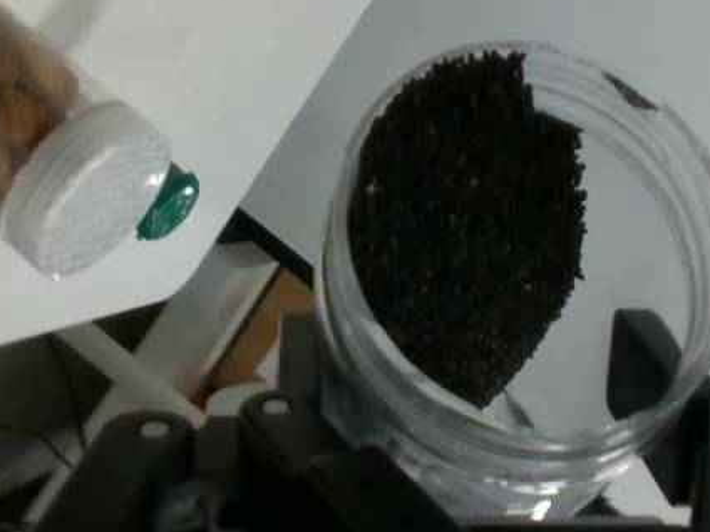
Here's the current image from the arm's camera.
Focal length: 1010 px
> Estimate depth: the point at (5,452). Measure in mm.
1551 millimetres
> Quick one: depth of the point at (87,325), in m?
1.247 metres
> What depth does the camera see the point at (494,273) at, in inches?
7.6 inches
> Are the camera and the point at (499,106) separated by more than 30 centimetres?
No
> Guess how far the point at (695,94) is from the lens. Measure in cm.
82.8 centimetres
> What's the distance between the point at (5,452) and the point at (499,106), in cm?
150.7 centimetres
